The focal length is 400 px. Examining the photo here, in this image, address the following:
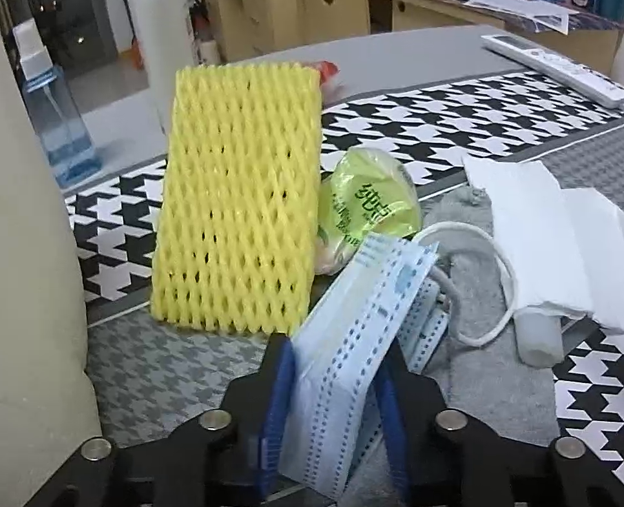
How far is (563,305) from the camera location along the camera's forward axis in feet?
0.435

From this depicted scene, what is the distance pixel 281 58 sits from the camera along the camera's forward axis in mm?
396

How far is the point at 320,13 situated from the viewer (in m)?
1.049

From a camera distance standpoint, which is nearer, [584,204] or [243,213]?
[243,213]

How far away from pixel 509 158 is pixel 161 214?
217 millimetres

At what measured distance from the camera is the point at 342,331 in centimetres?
11.3

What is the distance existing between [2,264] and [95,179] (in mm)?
184

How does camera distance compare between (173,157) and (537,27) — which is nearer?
(173,157)

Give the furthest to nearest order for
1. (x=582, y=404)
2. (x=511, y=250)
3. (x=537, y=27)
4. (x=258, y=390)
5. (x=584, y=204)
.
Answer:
(x=537, y=27) > (x=584, y=204) > (x=511, y=250) > (x=582, y=404) > (x=258, y=390)

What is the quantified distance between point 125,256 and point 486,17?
694mm

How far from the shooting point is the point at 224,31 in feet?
7.314

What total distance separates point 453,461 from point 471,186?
0.159m

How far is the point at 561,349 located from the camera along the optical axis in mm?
130

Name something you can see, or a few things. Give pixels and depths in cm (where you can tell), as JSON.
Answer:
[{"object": "grey sock", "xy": [490, 309], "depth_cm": 14.4}, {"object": "yellow foam net", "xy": [237, 205]}, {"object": "blue face mask", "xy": [361, 334], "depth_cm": 10.8}]

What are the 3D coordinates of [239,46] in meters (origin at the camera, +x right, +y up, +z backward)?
(-0.479, 1.326, -2.294)

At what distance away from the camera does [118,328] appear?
17.0 cm

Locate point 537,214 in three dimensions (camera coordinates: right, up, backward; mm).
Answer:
(108, 18, -170)

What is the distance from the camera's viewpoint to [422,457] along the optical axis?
0.070m
